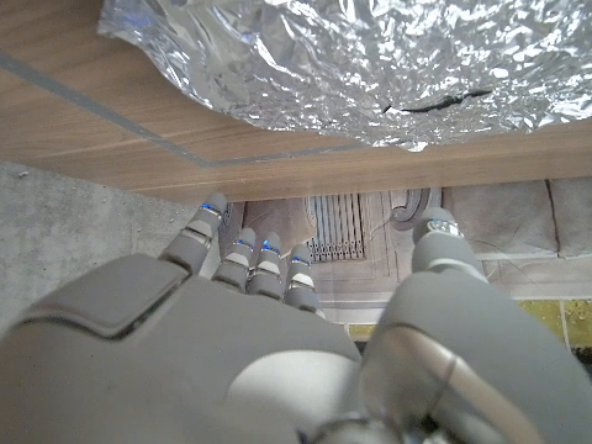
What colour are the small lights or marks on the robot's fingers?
They are blue.
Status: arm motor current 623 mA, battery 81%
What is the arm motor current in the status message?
623 mA
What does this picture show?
A grey robotic hand reaches towards the edge of a wooden surface with a crumpled shiny sheet on it, above a patterned surface and a grey floor.
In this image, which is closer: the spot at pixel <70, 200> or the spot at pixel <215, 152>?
the spot at pixel <215, 152>
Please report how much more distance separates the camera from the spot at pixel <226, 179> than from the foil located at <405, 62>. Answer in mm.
280 mm
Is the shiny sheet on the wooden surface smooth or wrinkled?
Wrinkled, with a dark tear
